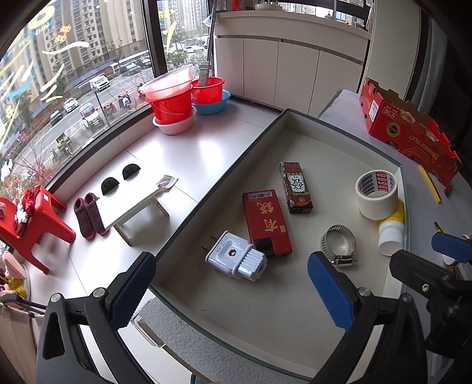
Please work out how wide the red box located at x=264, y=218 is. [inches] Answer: About 1.4 in across.
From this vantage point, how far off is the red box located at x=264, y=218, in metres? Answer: Close to 0.161 m.
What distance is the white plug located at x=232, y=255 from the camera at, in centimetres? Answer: 13.2 cm, roughly.
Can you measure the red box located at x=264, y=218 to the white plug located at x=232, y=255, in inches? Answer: Estimated: 1.9 in.
